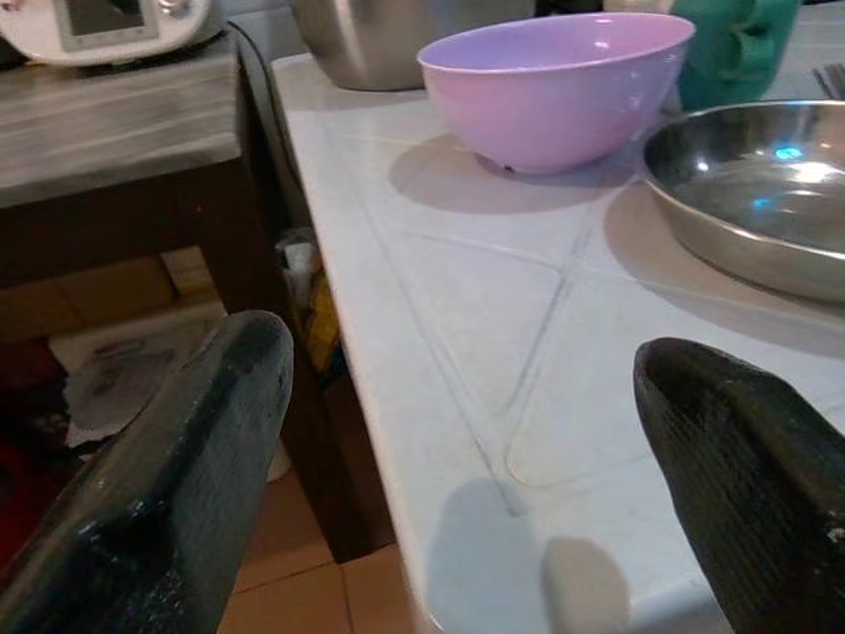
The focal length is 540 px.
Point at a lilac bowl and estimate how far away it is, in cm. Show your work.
Position in the image: (544, 95)
Edges: (439, 110), (676, 77)
Apparent size = √((676 − 439)² + (110 − 77)²) = 239 px
Real size ≈ 11.8 cm
Distance from the camera = focal length × real size / apparent size = 540 × 11.8 / 239 = 26.7 cm
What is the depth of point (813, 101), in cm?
25.8
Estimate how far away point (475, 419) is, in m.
0.163
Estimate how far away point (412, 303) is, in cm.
21.6
